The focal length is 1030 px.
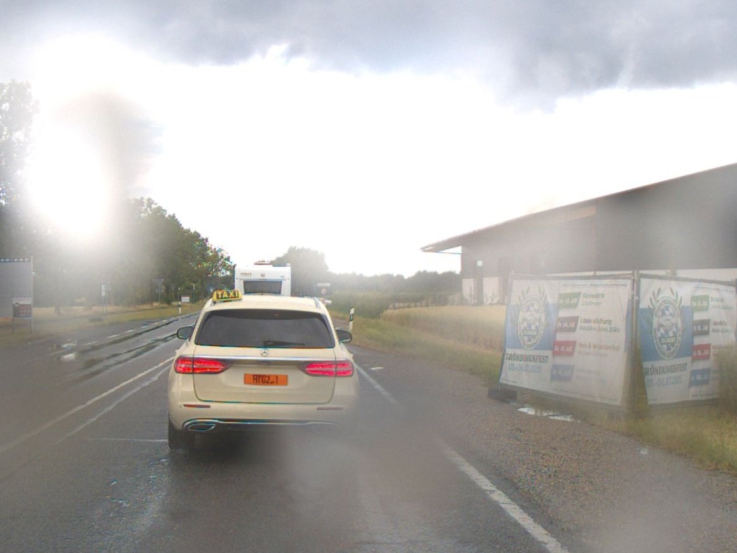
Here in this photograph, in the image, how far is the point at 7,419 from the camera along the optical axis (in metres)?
12.4

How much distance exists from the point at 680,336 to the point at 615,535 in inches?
330

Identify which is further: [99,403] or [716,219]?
[716,219]

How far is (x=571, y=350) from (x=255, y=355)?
7678mm

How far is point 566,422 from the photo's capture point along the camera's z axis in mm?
14116

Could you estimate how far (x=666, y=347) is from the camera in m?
14.5

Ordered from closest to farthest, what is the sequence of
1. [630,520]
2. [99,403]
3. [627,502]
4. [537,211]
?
1. [630,520]
2. [627,502]
3. [99,403]
4. [537,211]

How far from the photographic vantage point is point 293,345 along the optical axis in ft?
29.4

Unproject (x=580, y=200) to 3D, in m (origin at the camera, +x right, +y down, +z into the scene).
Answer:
(15.51, -5.31, 76.75)

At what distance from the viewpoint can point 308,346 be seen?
8.92m

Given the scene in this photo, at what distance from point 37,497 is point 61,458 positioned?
1847 millimetres

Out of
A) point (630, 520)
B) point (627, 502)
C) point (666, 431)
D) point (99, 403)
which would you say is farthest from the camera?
point (99, 403)

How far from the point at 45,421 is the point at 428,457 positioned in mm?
4982

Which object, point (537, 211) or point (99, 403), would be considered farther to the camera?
point (537, 211)

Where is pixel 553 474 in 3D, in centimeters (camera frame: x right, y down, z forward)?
(167, 171, 942)

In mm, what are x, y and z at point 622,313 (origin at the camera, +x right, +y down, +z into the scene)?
(3485, 484, 14463)

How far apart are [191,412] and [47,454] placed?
1.64 meters

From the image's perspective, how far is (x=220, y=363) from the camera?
8.87 metres

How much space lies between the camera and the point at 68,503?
24.0 ft

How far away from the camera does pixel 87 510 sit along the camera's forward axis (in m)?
7.12

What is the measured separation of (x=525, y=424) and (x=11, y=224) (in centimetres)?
4804

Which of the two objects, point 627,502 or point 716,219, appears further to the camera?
point 716,219

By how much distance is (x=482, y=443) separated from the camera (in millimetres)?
11128
